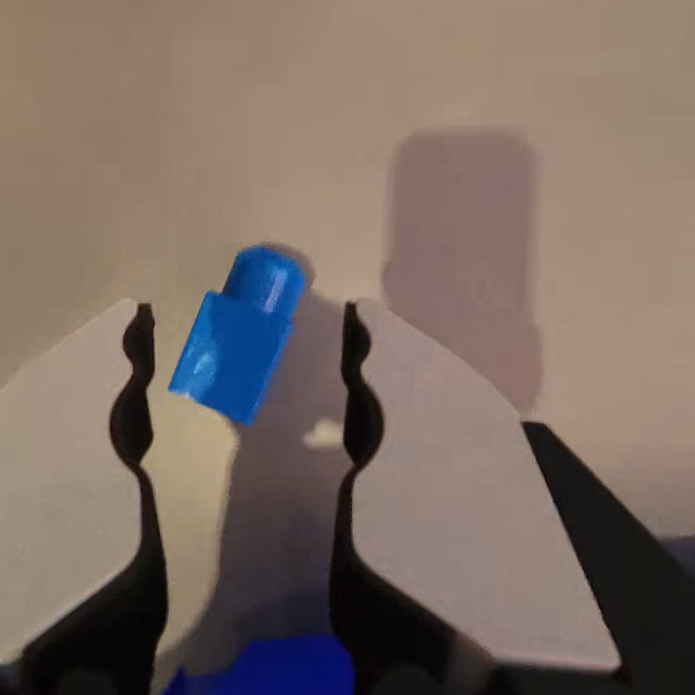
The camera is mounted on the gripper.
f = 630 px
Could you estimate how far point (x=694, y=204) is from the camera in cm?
23.8
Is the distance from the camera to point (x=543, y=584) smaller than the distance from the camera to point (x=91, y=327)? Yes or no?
yes
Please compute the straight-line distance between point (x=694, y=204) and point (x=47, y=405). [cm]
22.7
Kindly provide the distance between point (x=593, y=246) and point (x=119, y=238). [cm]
17.6
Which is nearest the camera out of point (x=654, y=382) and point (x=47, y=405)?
point (x=47, y=405)
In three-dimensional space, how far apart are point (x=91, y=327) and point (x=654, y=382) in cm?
20.2
